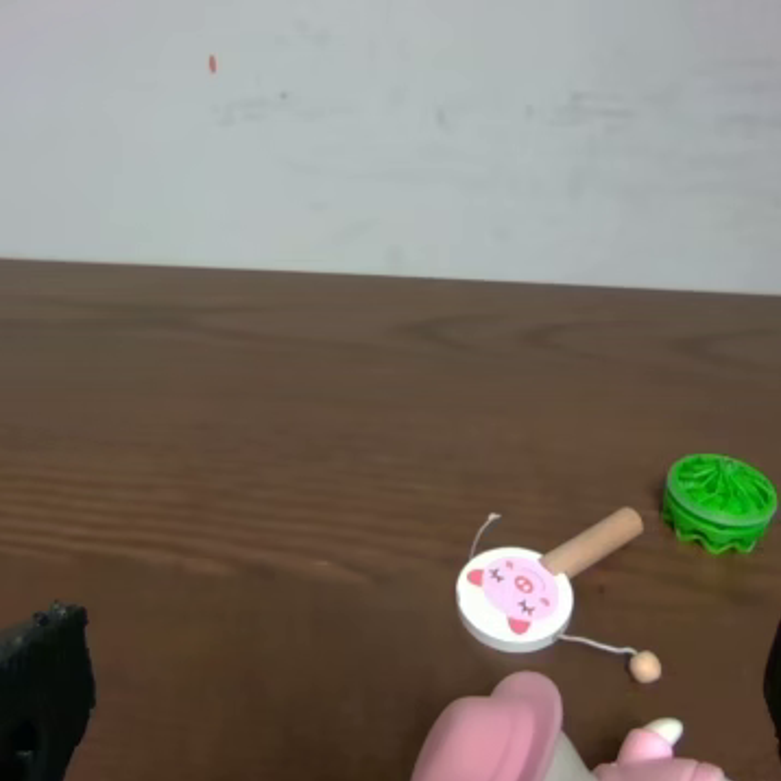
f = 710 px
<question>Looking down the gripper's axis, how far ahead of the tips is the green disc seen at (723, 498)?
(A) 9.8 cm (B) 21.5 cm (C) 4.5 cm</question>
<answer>B</answer>
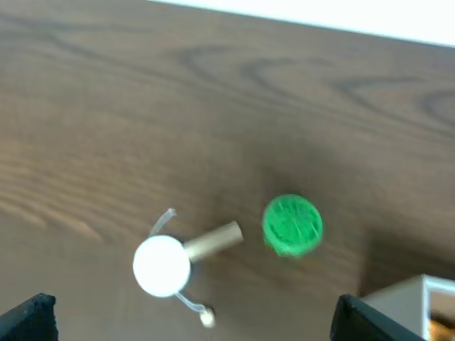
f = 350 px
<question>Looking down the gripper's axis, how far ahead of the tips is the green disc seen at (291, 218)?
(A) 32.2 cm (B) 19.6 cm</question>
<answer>B</answer>
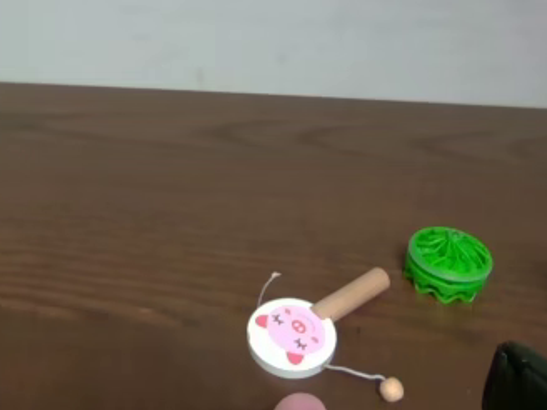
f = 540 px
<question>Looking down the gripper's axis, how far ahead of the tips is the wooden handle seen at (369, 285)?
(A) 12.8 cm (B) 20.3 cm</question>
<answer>B</answer>
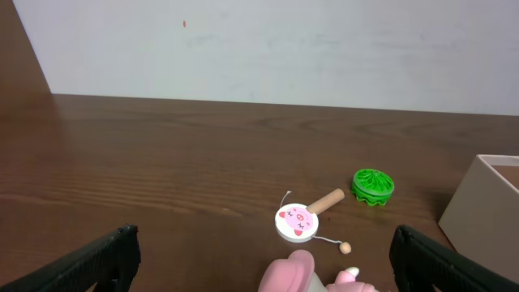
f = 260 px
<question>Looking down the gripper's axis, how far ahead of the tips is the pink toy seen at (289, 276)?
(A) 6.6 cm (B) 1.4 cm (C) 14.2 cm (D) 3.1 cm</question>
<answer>A</answer>
